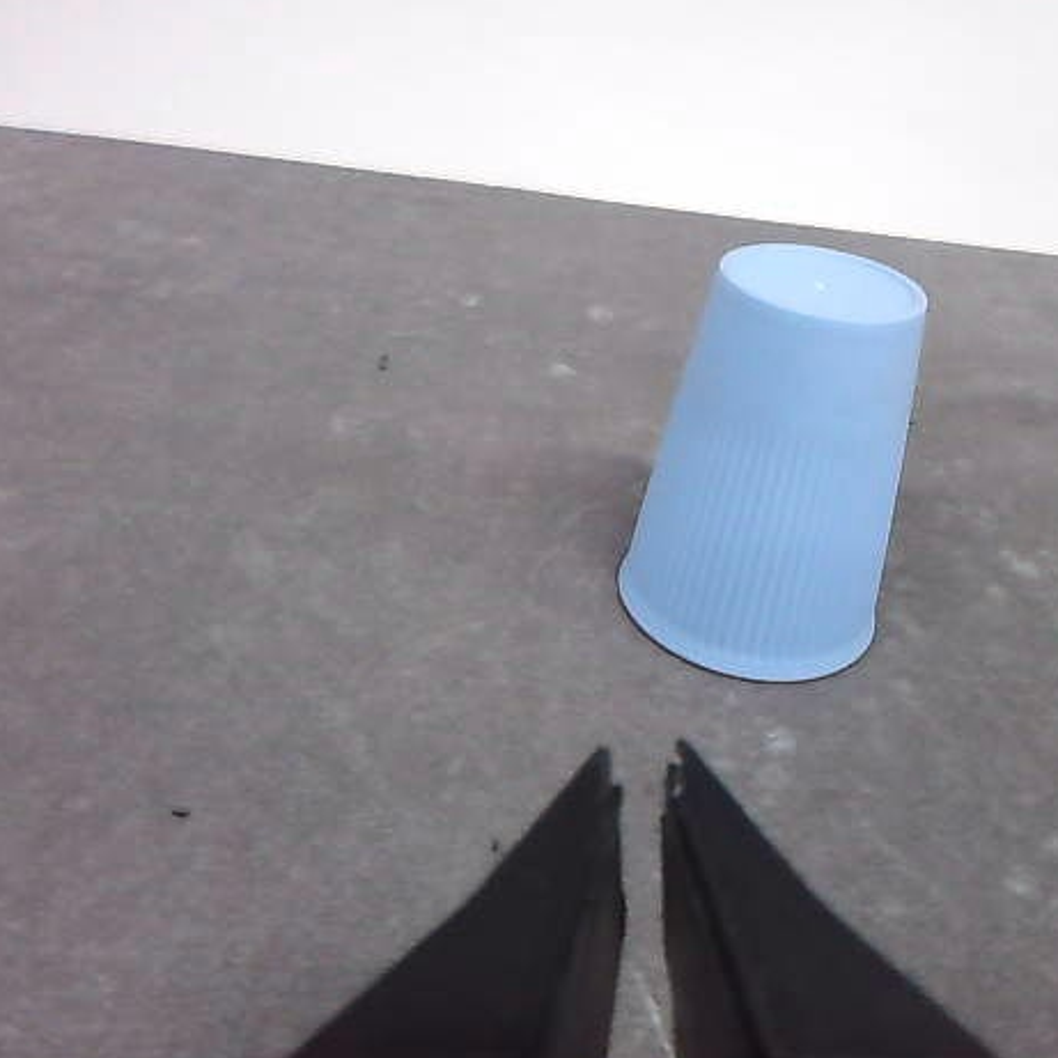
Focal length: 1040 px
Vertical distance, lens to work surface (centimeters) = 20.2
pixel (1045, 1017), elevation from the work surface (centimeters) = 0.0
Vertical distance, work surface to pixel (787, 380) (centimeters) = 9.2
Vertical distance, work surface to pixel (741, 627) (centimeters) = 1.7
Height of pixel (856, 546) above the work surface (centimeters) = 4.4
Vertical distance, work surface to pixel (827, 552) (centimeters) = 4.4
